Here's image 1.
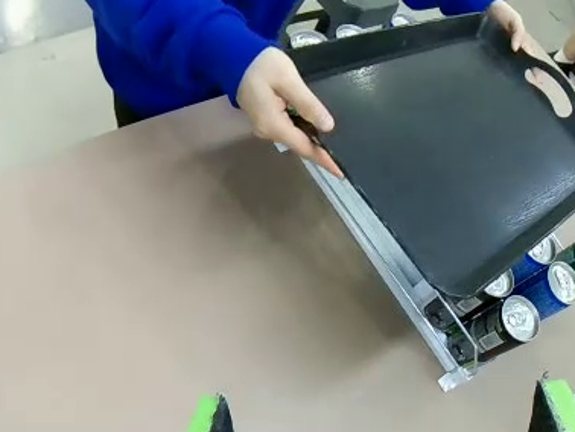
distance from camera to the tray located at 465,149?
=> ~578mm
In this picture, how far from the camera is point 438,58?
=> ~654mm
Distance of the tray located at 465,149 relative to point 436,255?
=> ~152mm
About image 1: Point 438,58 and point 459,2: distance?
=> ~117mm
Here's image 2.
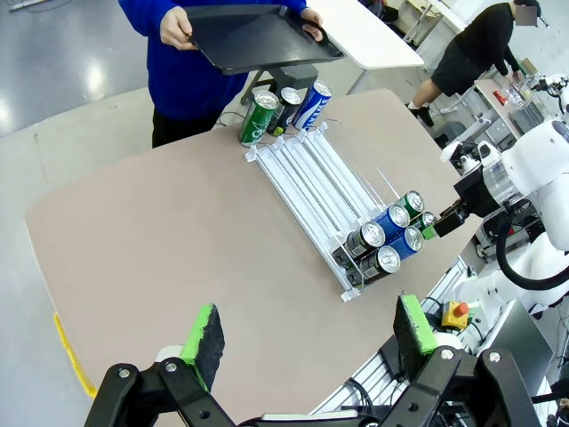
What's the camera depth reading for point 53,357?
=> ~1006mm
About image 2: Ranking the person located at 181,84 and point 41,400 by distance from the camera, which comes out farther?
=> point 41,400
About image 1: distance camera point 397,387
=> ~595mm
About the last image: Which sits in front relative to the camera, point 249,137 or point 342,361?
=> point 342,361
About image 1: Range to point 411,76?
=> ~621mm
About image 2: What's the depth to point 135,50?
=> ~1874mm
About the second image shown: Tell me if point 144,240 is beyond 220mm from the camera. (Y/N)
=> Y
